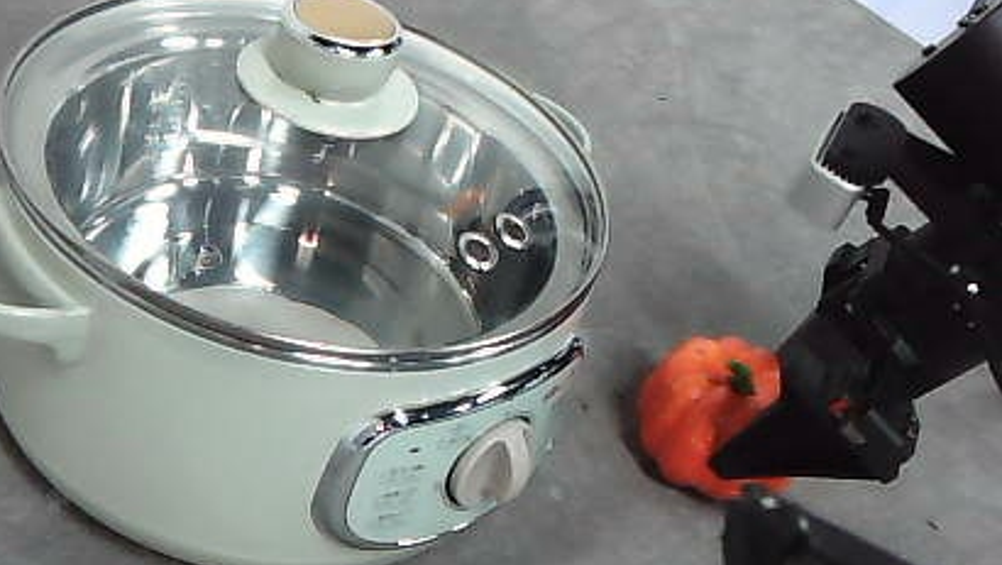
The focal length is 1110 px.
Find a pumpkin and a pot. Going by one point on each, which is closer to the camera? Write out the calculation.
Pumpkin: at (687, 412), depth ≈ 51.2 cm
Pot: at (172, 424), depth ≈ 37.1 cm
Compare the depths: 37.1 < 51.2
Answer: pot
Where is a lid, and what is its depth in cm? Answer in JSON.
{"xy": [172, 155], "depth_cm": 50.1}
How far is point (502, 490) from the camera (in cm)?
40.0
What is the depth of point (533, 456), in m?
0.420
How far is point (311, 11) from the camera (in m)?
0.399
